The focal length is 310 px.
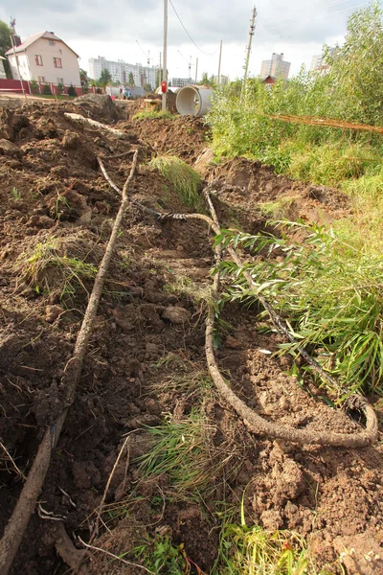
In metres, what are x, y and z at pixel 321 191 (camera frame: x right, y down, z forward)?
(1.93, -1.43, 4.63)

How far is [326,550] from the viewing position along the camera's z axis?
1243 mm

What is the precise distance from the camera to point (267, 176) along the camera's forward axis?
17.8ft

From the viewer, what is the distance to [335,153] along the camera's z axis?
5.10 m

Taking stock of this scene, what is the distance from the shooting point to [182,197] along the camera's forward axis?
432 cm

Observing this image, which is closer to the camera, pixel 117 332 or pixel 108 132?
pixel 117 332

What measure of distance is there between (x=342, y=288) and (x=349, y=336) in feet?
1.05

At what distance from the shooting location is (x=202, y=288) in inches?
98.4

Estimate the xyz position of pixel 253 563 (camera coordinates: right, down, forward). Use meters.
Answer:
(0.24, 1.07, 1.21)

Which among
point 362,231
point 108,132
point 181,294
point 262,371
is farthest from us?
point 108,132

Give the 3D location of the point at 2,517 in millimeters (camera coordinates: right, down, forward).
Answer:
(-746, 905, 1229)

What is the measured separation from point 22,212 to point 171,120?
918 centimetres

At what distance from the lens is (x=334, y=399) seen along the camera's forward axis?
73.0 inches

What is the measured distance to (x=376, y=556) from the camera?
3.86 feet

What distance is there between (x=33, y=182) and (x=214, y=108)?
6.45 metres

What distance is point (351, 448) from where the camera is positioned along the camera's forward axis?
5.09ft

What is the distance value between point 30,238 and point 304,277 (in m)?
2.10

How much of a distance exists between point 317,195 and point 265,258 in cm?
173

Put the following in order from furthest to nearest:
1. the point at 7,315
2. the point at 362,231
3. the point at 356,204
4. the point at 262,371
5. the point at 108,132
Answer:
1. the point at 108,132
2. the point at 356,204
3. the point at 362,231
4. the point at 262,371
5. the point at 7,315

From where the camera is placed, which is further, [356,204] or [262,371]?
[356,204]

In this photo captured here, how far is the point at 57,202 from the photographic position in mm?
2949

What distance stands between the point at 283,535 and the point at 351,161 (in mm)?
5145

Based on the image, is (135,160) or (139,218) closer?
(139,218)
